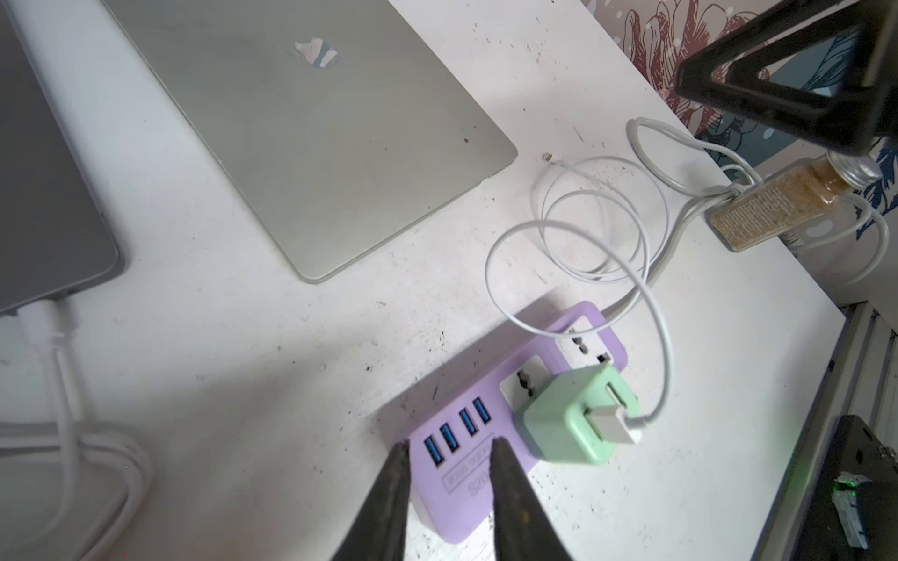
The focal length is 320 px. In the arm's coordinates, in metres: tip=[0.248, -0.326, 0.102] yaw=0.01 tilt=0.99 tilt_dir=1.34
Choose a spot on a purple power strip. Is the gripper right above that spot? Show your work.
Purple power strip: at (452, 510)
Where the gripper would land: (391, 450)
Offset right in the image ~ 0.024 m
Offset up in the image ~ -0.022 m
Image right, in the arm's axes = (cos(yaw), sin(yaw)) = (cos(0.01), sin(0.01)) = (1.000, 0.010)
Image up, in the arm's axes = (-sin(yaw), cos(yaw)) = (-0.010, 1.000)
Move = offset right * image right + offset up * image up = 0.024 * (1.000, 0.010) + (-0.022) * (-0.010, 1.000) = (0.024, -0.022) m
New position = tip + move = (0.248, -0.326) + (0.024, -0.022) = (0.272, -0.348) m
Length of the move = sqrt(0.024**2 + (-0.022)**2) = 0.033 m
Lined up (within 0.02 m)? 0.033 >= 0.02, so no
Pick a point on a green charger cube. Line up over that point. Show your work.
Green charger cube: at (563, 427)
Where the gripper would land: (391, 450)
Offset right in the image ~ 0.058 m
Offset up in the image ~ 0.008 m
Image right, in the arm's axes = (cos(yaw), sin(yaw)) = (cos(0.01), sin(0.01)) = (1.000, 0.010)
Image up, in the arm's axes = (-sin(yaw), cos(yaw)) = (-0.010, 1.000)
Move = offset right * image right + offset up * image up = 0.058 * (1.000, 0.010) + 0.008 * (-0.010, 1.000) = (0.058, 0.009) m
New position = tip + move = (0.248, -0.326) + (0.058, 0.009) = (0.306, -0.317) m
Length of the move = sqrt(0.058**2 + 0.009**2) = 0.059 m
Lined up to begin with (within 0.02 m)? 0.059 >= 0.02, so no
